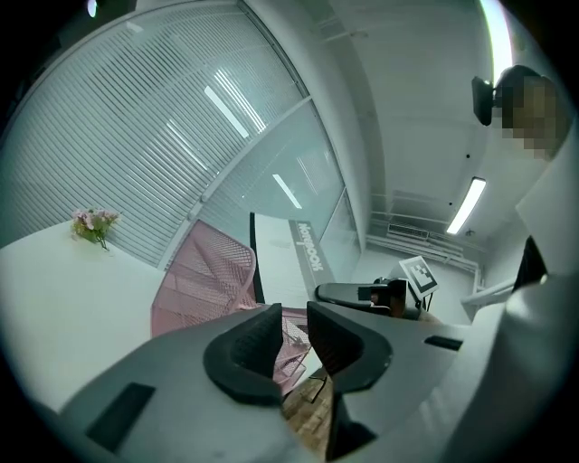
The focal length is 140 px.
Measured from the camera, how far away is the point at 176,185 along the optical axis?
0.461m

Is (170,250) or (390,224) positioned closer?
(170,250)

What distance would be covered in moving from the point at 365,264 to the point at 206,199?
3.367 m

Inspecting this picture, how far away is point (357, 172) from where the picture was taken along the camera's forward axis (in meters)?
1.816

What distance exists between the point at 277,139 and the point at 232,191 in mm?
458

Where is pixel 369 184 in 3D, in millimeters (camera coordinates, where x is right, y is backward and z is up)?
(1569, -2420, 953)

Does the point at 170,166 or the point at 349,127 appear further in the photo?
the point at 349,127

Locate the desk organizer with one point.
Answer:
[204, 281]

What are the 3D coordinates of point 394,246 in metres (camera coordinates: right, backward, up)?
(2.291, -2.573, -0.325)

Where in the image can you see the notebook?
(285, 254)

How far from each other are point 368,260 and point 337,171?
2461mm

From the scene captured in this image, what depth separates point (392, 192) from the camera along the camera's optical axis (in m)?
2.273

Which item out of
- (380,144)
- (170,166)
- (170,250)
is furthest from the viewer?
(380,144)

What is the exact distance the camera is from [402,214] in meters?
2.521

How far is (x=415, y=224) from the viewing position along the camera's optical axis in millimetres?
2437

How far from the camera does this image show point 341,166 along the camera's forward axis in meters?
1.413

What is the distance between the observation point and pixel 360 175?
192.7cm

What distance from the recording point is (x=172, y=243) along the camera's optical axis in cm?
48.1

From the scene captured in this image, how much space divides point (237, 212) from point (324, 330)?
72.6cm
